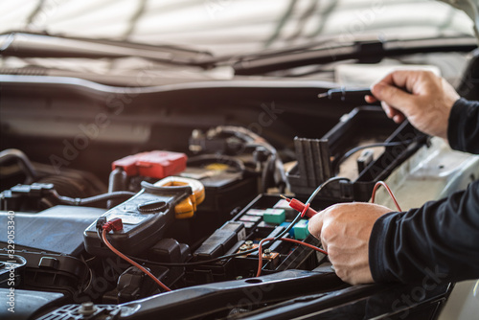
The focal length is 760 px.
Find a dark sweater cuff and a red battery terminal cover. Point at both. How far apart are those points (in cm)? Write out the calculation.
Dark sweater cuff: at (381, 247), depth ≈ 92.0 cm
Red battery terminal cover: at (152, 164), depth ≈ 131.9 cm
Offset across the image ≈ 33.7 cm
Depth offset = 131.9 - 92.0 = 39.9 cm
Distance = sqrt(offset across the image^2 + depth offset^2) = sqrt(33.7^2 + 39.9^2) = 52.2 cm
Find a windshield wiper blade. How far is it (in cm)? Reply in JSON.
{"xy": [350, 54], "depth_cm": 166.3}
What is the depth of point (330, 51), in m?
1.686
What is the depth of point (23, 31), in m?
1.724
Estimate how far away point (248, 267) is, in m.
1.056
